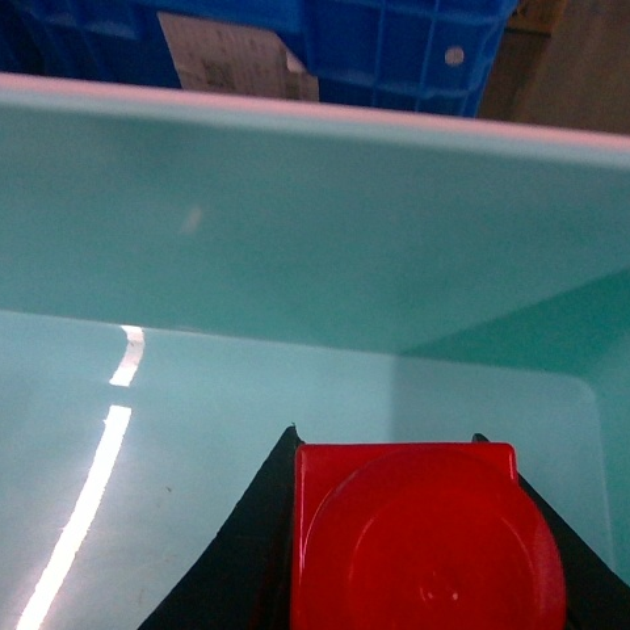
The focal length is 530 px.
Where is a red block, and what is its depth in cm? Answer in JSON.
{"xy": [423, 538], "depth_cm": 6.3}
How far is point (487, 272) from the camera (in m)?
0.141
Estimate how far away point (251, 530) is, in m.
0.070
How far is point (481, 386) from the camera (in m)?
0.188
